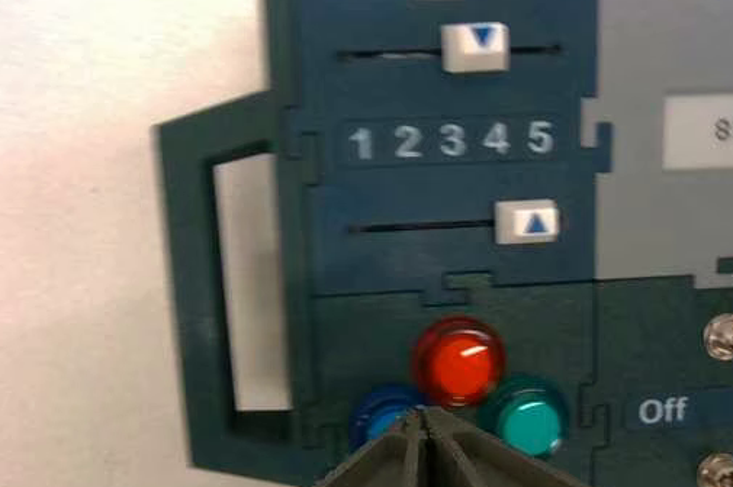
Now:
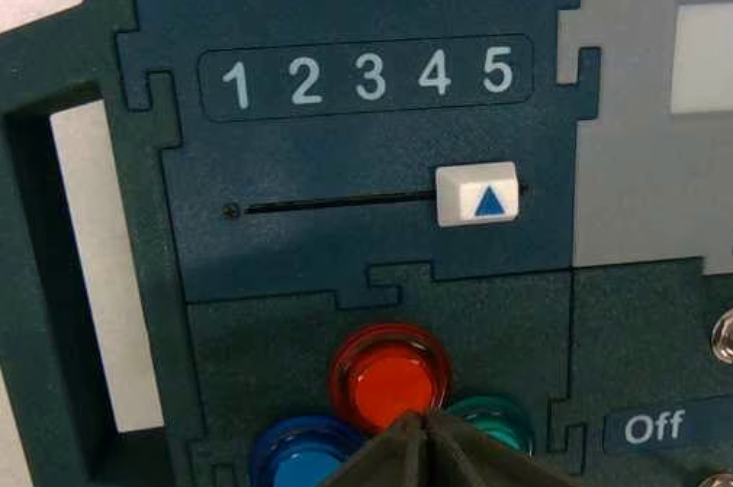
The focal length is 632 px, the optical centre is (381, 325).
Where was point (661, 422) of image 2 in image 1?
[668, 406]
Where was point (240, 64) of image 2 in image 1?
[363, 129]
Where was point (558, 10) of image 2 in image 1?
[580, 98]
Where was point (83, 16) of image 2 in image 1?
[265, 97]
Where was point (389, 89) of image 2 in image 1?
[464, 148]
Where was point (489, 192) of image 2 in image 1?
[535, 216]
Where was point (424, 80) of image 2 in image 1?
[487, 142]
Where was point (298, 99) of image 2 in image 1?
[401, 153]
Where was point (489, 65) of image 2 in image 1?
[534, 134]
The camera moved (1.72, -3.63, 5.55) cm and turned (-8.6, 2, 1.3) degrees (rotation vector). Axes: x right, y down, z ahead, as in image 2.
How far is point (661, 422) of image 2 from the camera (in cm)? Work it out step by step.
Match in image 1: (668, 406)
Lens distortion: small
Without the rotation = (668, 406) rotated by (8.6, -2, -1.3) degrees = (641, 304)
Parallax in y = 304 - 422 = -118 px
Pixels from centre = 304 - 325 = -21 px
Depth = (focal length · move down - pixels from centre · move ahead) / parallax = (632 · (-3.63) - (-21) · 5.55) / (-118) = (-2294.16 - (-116.55)) / (-118) = -2177.61 / (-118) = 18.5 cm
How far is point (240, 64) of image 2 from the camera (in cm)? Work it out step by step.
Match in image 1: (363, 129)
Lens distortion: small
Without the rotation = (363, 129) rotated by (8.6, -2, -1.3) degrees = (333, 19)
Parallax in x = 333 - 240 = 93 px
Pixels from centre = 333 - 381 = -48 px
Depth = (focal length · move right - pixels from centre · move ahead) / parallax = (632 · 1.72 - (-48) · 5.55) / 93 = (1087.04 - (-266.4)) / 93 = 1353.44 / 93 = 14.6 cm
